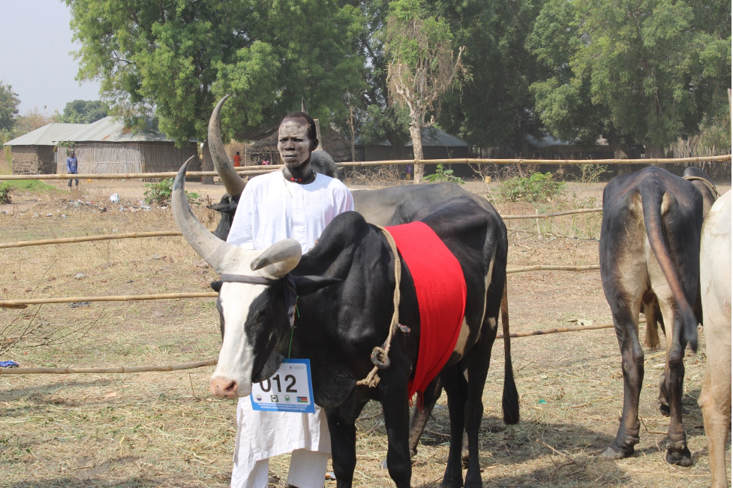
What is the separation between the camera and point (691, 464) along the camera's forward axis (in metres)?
3.58

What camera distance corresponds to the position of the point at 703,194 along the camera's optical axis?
4660mm

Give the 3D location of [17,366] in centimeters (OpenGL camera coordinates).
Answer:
(-275, -97, -519)

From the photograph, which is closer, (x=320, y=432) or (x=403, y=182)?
(x=320, y=432)

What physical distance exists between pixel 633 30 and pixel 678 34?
166 centimetres

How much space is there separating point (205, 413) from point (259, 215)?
195cm

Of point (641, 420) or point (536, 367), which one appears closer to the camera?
point (641, 420)

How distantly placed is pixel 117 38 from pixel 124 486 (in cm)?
2592

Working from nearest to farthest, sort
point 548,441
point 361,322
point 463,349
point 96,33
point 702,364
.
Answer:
point 361,322
point 463,349
point 548,441
point 702,364
point 96,33

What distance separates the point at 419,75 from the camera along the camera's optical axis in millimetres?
28422

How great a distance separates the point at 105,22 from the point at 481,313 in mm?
26827

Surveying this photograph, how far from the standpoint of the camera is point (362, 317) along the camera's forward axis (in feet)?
8.73

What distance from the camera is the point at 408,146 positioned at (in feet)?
119

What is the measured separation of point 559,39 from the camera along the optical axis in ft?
100

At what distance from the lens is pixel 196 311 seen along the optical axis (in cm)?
724

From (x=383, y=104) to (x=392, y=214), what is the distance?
3149 centimetres

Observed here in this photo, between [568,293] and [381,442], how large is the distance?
4.53 meters

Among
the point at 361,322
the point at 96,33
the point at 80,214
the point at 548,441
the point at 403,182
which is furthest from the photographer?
the point at 96,33

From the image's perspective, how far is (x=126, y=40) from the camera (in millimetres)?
25953

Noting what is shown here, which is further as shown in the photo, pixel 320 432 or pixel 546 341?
pixel 546 341

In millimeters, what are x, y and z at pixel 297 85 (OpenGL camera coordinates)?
(-2862, 6548, -27344)

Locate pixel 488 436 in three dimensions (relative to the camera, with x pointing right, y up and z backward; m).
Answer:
(0.76, -1.19, -4.08)

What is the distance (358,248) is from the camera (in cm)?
276
